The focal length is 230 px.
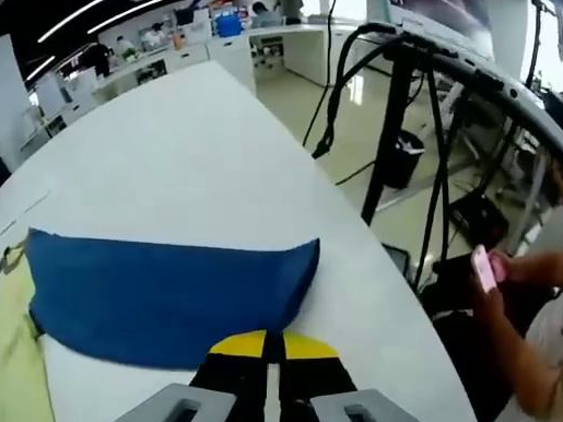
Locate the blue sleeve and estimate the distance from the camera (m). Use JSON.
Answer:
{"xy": [165, 299], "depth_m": 0.155}

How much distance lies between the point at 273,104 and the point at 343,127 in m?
0.824

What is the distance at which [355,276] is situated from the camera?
161mm

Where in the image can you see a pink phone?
[484, 268]

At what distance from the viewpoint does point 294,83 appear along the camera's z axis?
2.699 m

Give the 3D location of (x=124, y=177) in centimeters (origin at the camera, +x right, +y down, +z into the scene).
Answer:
(-22.5, -5.2, 27.5)

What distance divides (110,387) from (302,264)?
185mm

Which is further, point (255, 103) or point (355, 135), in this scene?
point (355, 135)

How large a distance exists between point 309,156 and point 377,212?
1.031 meters

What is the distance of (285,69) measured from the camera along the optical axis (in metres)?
3.214

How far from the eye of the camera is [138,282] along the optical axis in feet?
0.539

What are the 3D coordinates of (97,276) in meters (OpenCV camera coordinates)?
(-0.180, 0.061, 0.168)

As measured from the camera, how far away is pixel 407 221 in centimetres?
111.5

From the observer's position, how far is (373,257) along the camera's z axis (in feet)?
0.557

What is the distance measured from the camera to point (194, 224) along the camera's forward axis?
0.205 metres

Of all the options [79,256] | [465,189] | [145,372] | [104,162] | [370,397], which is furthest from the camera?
[465,189]

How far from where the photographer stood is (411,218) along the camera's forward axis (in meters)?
1.127

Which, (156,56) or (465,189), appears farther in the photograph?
(156,56)

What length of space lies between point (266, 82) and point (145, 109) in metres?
2.802
